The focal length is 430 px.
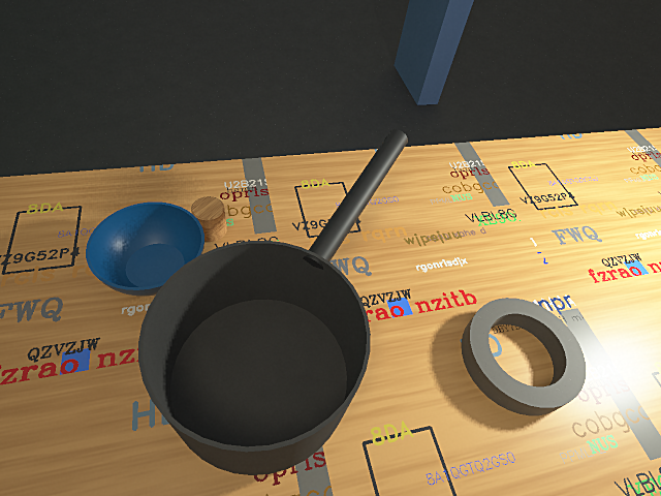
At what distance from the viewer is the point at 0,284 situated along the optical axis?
423 millimetres

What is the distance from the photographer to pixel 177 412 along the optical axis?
36.5 cm

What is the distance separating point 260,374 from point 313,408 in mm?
57

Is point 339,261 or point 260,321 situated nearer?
point 260,321

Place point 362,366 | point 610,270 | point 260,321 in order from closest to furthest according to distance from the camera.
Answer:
point 362,366 < point 260,321 < point 610,270

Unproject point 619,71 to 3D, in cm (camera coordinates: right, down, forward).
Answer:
(151.8, -92.6, 224.8)

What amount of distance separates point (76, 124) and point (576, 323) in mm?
1687

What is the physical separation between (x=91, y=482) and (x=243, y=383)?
0.133 meters

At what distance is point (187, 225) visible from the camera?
1.502 feet

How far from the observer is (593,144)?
68.0 cm

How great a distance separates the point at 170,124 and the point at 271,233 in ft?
4.266

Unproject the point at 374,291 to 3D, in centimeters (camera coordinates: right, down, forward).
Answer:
(4.8, 4.8, 46.6)

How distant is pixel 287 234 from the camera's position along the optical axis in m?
0.501

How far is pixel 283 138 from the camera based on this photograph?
63.84 inches

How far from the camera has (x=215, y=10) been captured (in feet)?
7.132

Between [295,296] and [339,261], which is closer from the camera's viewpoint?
[295,296]

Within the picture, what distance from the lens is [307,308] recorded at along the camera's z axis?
0.435 meters
